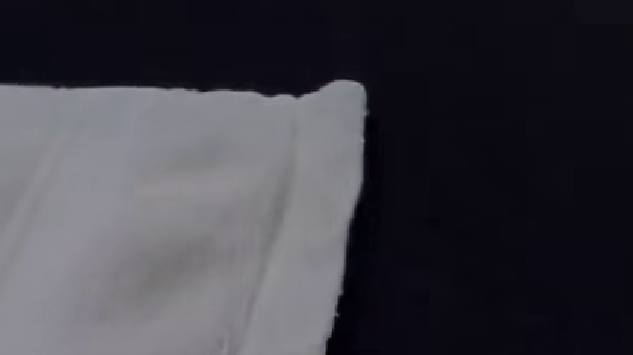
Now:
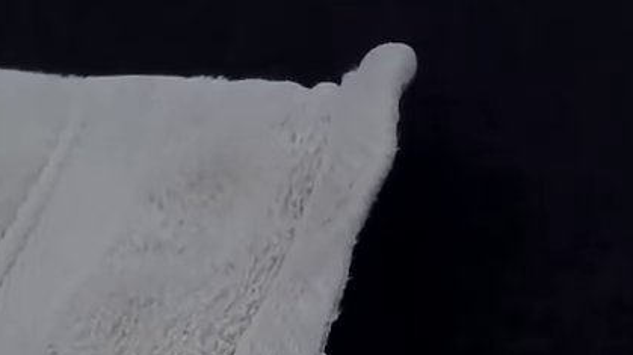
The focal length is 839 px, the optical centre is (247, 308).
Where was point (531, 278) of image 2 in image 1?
[460, 271]
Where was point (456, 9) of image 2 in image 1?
[394, 63]
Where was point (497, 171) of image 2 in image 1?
[430, 190]
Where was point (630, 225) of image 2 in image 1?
[542, 230]
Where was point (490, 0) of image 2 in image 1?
[422, 55]
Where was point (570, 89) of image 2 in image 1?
[490, 126]
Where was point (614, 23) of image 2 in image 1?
[528, 73]
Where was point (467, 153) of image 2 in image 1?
[404, 176]
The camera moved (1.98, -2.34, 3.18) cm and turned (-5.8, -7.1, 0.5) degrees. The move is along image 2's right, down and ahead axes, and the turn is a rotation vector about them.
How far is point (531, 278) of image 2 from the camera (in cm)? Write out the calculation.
Match in image 1: (460, 271)
Lens distortion: too large to triangulate
Depth ~ 15.7 cm
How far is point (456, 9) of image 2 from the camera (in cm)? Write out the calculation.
Match in image 1: (394, 63)
Lens distortion: too large to triangulate
Depth ~ 19.7 cm
